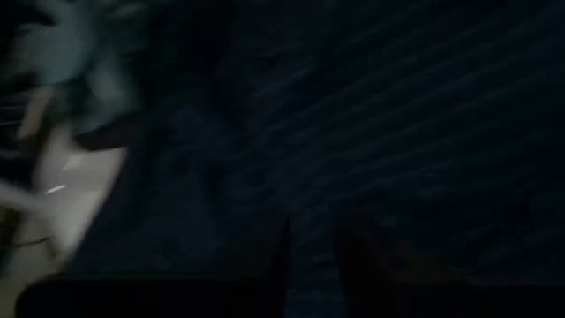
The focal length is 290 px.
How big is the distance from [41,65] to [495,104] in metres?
0.421

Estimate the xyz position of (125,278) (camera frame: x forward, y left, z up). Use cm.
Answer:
(3.4, 1.9, -1.4)

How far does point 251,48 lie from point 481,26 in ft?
0.626

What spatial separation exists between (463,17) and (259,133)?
0.173 metres

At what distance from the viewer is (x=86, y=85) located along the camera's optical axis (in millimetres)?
300

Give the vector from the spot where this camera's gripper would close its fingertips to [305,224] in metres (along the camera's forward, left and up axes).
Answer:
(0.117, -0.007, -0.032)

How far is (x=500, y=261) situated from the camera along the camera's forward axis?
0.509ft

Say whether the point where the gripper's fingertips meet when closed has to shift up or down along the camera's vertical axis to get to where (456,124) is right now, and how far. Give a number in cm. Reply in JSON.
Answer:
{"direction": "up", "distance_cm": 4.1}

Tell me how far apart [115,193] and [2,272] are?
447mm

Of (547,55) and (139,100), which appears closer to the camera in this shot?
(547,55)

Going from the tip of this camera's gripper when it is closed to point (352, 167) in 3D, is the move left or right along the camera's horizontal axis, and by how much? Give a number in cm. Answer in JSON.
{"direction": "right", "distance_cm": 4.0}

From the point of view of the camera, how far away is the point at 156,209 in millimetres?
335

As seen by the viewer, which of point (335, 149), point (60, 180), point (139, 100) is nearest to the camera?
point (335, 149)

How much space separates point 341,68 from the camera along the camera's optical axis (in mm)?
225

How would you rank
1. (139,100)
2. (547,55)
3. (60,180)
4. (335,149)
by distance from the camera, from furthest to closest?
(60,180)
(139,100)
(335,149)
(547,55)

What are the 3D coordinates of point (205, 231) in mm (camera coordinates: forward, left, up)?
(286, 78, -72)

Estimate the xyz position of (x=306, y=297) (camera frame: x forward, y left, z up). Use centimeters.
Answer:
(21.6, -1.8, -10.4)

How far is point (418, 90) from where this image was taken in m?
0.190

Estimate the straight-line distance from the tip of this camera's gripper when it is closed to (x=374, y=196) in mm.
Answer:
104

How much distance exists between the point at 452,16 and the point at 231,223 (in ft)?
0.775

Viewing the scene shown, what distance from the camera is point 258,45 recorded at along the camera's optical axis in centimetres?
27.8

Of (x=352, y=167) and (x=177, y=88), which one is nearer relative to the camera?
(x=352, y=167)

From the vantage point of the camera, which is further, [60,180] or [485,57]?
[60,180]

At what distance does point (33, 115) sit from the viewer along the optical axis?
1.800ft

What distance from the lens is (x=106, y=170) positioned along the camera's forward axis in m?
0.416

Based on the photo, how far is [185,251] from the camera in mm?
299

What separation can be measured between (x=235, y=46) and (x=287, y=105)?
10.0 cm
